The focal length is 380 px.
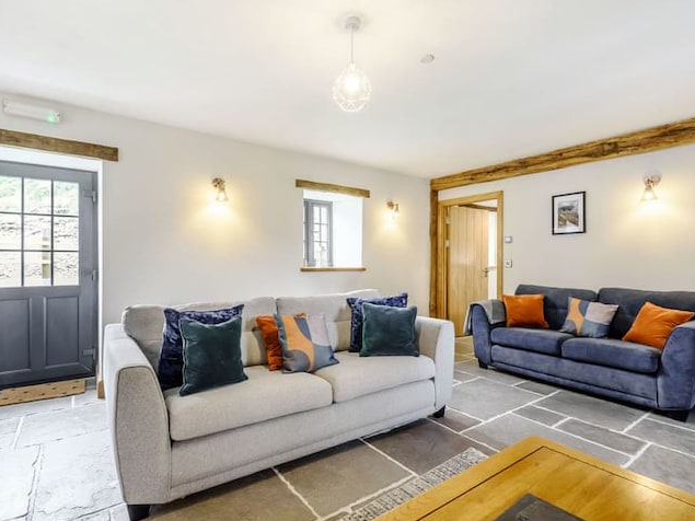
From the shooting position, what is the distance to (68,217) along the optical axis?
3.69 meters

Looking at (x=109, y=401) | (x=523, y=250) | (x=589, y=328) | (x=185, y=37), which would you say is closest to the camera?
(x=109, y=401)

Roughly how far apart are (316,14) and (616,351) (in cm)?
333

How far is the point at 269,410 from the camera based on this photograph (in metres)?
2.03

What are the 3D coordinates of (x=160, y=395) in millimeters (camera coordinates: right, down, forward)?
(-870, 628, 1753)

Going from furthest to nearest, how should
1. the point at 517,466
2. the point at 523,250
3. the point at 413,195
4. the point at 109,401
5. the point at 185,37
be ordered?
the point at 413,195
the point at 523,250
the point at 185,37
the point at 109,401
the point at 517,466

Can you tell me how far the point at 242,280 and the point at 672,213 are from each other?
434cm

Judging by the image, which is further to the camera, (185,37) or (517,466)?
(185,37)

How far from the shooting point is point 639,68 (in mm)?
2546

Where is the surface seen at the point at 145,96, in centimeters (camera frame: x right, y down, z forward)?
(-162, -131, 302)

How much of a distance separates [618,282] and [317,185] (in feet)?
11.5

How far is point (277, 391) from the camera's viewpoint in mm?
2093

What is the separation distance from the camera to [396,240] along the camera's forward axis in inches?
218

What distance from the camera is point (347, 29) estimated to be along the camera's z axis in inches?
83.4

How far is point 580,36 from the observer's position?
2.19 meters

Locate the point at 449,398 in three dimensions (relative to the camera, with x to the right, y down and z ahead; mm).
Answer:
(773, 1053, 2876)

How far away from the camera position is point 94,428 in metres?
2.68

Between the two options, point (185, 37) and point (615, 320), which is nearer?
point (185, 37)

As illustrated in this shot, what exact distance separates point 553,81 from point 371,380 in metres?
2.48

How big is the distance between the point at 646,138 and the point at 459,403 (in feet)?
10.4

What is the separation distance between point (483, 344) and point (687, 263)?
6.61ft

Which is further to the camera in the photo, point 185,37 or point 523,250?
point 523,250

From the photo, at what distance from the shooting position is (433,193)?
19.4ft
